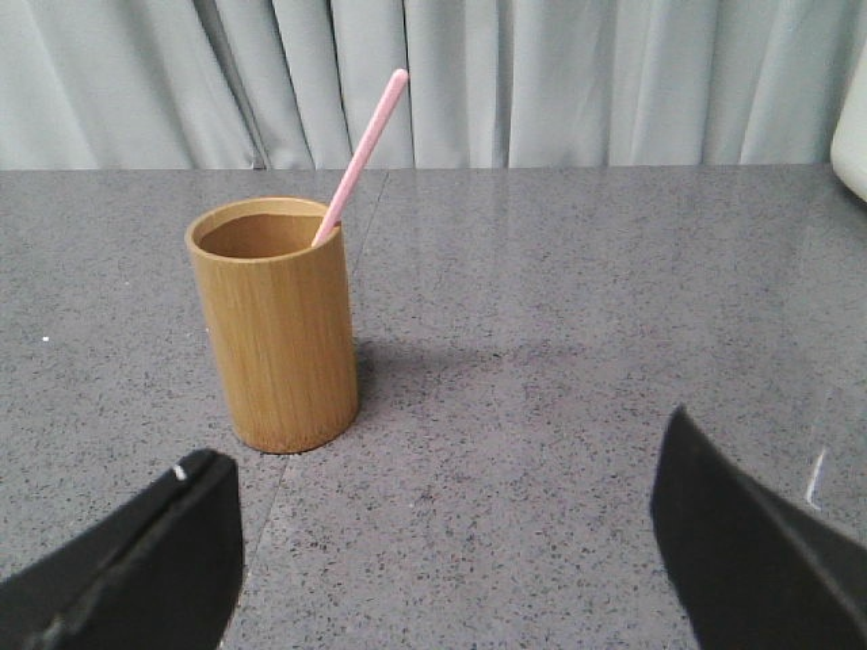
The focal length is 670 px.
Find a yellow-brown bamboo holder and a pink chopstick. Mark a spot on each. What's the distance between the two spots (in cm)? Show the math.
Yellow-brown bamboo holder: pixel (278, 327), depth ≈ 34.9 cm
Pink chopstick: pixel (359, 159), depth ≈ 33.9 cm
Difference in the image plane ≈ 9.6 cm
Depth difference = 34.9 - 33.9 = 1.0 cm
Straight-line distance = sqrt(difference in the image plane^2 + depth difference^2) = sqrt(9.6^2 + 1.0^2) = 9.7 cm
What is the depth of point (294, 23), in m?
0.702
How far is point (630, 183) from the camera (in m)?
0.724
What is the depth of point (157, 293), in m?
0.564
